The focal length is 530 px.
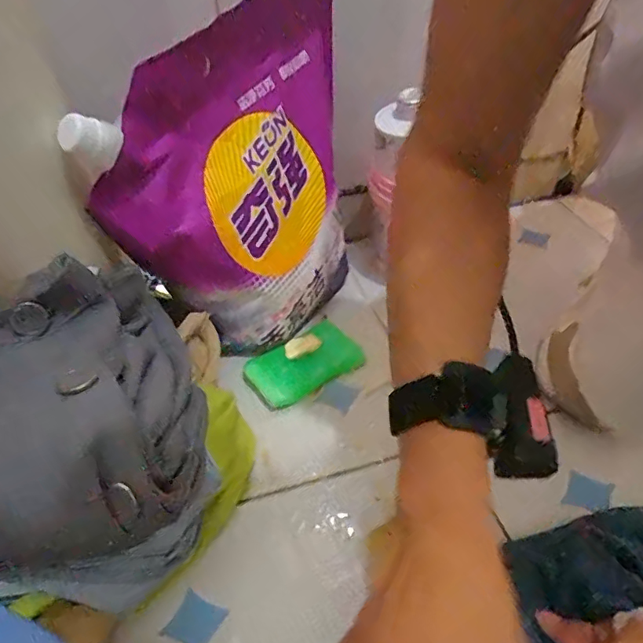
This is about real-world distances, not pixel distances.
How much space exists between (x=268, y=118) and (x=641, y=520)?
0.396m

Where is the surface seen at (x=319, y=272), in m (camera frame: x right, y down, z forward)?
(-0.002, -0.045, 0.507)

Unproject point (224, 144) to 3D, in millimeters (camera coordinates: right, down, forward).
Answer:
(-75, -134, 412)

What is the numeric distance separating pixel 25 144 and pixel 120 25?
0.318ft

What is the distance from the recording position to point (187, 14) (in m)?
0.415

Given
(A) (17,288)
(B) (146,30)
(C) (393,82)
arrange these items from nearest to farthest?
(A) (17,288) → (B) (146,30) → (C) (393,82)

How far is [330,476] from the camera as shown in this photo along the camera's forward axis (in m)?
0.410

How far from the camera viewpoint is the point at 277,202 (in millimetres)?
447

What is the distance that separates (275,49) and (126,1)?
115 millimetres

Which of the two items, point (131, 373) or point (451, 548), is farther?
point (131, 373)

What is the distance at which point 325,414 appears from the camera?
0.454 meters

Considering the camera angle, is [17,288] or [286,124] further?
[286,124]

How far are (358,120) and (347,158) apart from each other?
0.124 feet

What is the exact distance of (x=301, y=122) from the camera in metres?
0.457

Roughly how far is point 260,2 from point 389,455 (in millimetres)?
341

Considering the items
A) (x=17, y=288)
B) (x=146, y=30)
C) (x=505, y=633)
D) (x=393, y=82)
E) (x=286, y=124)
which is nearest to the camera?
(x=505, y=633)

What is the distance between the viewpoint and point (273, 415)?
45.1cm

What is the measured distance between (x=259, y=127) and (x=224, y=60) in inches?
2.45

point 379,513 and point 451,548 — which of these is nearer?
point 451,548

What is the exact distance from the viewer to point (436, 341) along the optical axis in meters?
0.321

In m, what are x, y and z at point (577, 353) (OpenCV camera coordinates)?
(0.211, 0.027, 0.443)

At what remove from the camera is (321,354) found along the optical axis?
0.486 metres

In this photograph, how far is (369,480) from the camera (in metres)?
0.408
